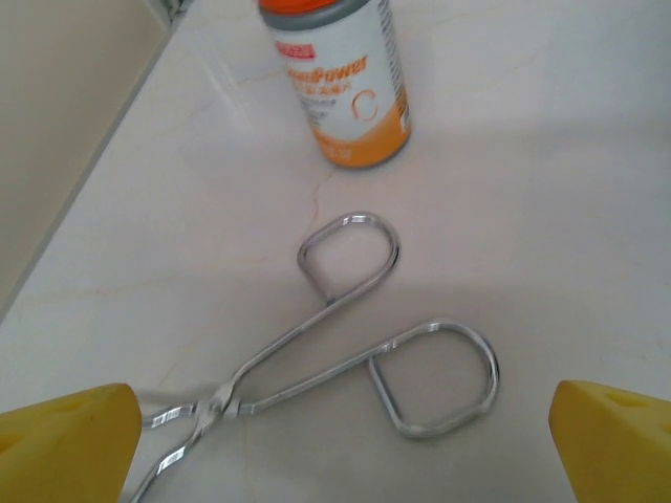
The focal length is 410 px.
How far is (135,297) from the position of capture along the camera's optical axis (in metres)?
0.22

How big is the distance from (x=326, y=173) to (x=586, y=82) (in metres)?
0.14

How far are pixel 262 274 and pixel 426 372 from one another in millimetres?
93

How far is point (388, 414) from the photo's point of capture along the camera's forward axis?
15.6cm

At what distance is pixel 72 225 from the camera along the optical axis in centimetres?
27.2

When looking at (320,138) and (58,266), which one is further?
(58,266)

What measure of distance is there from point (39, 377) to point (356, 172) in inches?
7.86

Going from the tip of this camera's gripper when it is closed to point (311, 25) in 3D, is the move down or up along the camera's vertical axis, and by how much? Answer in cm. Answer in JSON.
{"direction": "up", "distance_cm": 11.8}

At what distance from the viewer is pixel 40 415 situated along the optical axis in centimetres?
7.6

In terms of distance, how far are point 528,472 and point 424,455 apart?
34 millimetres

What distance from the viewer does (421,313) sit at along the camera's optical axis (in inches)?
6.84

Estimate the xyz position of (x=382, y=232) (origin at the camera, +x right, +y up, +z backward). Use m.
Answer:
(0.022, 0.009, -0.200)

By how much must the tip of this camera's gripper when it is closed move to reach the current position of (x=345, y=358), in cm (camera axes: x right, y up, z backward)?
(0.2, -1.0, -7.8)

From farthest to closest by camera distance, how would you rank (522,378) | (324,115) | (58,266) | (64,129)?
(64,129)
(58,266)
(324,115)
(522,378)

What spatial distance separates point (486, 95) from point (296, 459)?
0.670 ft

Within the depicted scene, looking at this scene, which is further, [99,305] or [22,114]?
[22,114]

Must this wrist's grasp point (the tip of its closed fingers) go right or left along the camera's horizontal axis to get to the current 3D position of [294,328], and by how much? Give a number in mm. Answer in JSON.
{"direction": "left", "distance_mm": 20}

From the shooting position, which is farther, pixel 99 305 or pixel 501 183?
pixel 99 305

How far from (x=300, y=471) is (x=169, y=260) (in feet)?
0.44

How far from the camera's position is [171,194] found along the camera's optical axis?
0.848 ft

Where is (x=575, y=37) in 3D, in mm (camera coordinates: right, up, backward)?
(135, 120, -230)

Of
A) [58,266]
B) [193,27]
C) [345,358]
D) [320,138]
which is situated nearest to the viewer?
[345,358]

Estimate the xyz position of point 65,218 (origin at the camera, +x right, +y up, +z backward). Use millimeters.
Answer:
(-185, 22, -280)

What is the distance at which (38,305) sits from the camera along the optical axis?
0.24 meters

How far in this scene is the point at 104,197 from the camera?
27.8 centimetres

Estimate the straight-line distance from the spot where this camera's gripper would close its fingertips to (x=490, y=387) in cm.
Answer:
8.1

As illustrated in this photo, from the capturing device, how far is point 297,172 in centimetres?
23.7
